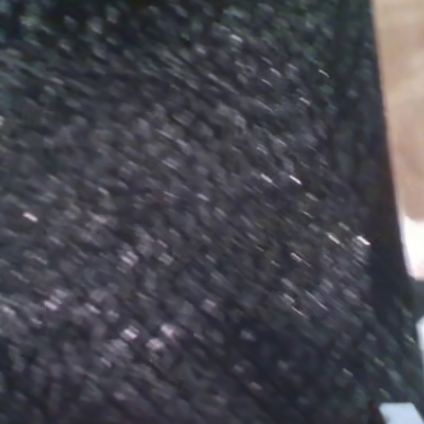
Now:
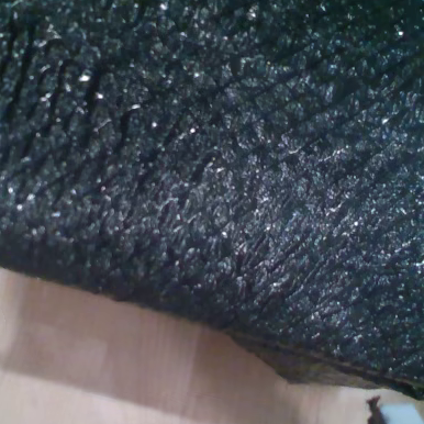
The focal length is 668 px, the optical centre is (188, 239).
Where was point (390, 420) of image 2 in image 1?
on the gripper
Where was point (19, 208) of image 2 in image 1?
out of view
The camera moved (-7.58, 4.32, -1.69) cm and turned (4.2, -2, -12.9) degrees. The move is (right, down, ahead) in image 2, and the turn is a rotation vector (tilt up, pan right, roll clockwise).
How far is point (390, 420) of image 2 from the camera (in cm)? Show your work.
Match in image 1: it moves with the camera, so can't triangulate
Depth by eye: about 11.9 cm
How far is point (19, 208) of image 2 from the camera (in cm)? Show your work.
Match in image 1: out of view, so can't triangulate
Depth by eye: about 21.4 cm
